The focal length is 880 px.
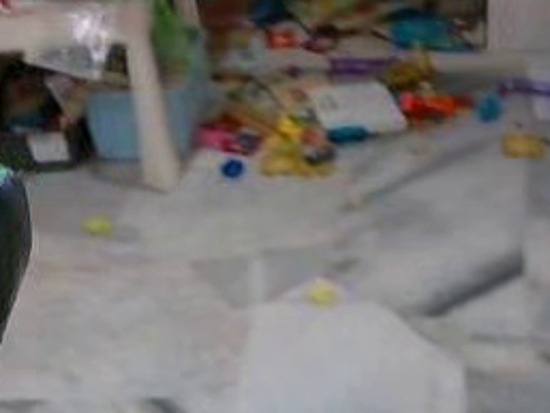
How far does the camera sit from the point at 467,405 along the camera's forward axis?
3.839 ft

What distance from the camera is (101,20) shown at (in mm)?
1426

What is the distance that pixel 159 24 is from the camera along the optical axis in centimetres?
155.9

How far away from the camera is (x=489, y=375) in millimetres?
1207

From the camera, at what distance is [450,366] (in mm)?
1228
